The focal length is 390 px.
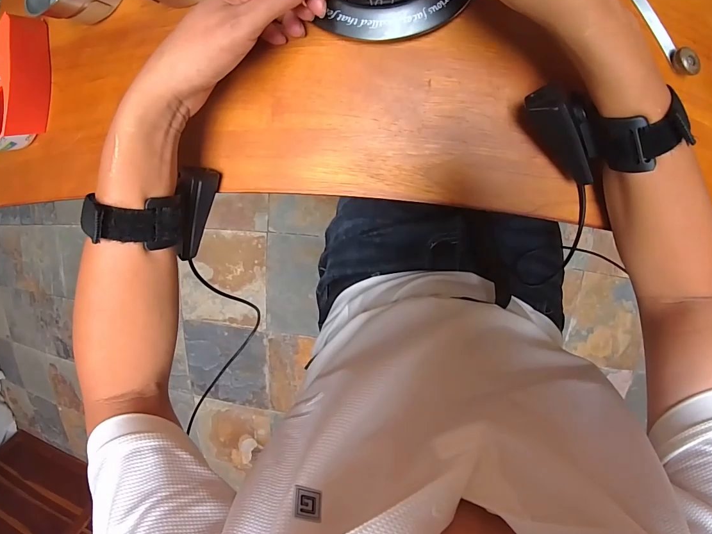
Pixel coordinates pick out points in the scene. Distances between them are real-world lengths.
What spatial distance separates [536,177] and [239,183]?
8.99 inches

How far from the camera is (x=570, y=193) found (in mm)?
263

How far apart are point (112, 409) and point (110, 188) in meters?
0.150

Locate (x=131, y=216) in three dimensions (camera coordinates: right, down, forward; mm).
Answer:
(-138, -34, 212)

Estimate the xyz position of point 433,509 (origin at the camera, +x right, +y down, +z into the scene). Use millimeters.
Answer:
(38, 118, 164)

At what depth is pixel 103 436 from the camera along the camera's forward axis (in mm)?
207

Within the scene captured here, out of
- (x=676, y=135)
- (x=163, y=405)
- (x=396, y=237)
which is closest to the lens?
(x=676, y=135)

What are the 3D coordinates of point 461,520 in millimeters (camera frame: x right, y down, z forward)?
(55, 130, 167)

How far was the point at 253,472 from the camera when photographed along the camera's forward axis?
0.228 m

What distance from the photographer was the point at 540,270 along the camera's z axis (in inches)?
19.25

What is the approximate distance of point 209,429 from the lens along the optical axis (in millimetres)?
1332

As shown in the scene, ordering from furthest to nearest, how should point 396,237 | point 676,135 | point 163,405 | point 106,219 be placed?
1. point 396,237
2. point 163,405
3. point 106,219
4. point 676,135

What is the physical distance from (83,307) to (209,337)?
1088mm

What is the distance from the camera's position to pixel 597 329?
105.7 cm

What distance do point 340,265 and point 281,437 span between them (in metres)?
0.285

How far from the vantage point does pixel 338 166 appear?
28.6cm

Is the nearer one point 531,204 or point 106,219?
point 106,219

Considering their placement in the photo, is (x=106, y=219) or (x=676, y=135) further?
(x=106, y=219)

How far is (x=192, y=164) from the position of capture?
0.976ft

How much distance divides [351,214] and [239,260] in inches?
27.85

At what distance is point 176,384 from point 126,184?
4.295 ft

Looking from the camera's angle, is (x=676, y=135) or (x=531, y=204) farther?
(x=531, y=204)

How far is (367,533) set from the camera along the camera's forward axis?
0.483 ft
